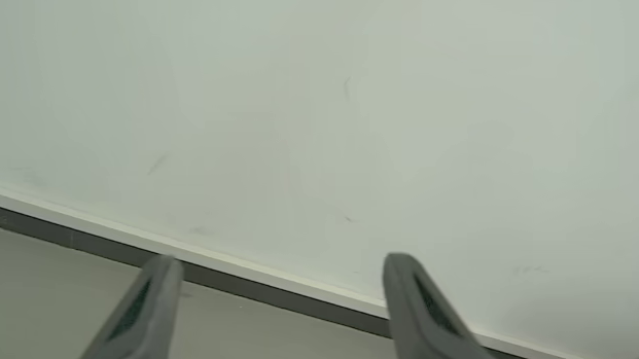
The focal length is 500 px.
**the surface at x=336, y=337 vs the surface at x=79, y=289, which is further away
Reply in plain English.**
I think the surface at x=336, y=337.

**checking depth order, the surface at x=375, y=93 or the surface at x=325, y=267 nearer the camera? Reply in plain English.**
Looks like the surface at x=375, y=93.

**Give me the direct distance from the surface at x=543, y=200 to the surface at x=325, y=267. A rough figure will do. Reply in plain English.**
Just about 325mm.

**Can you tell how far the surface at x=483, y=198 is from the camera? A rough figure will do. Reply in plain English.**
Roughly 724mm from the viewpoint.

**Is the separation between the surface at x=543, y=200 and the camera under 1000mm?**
Yes.

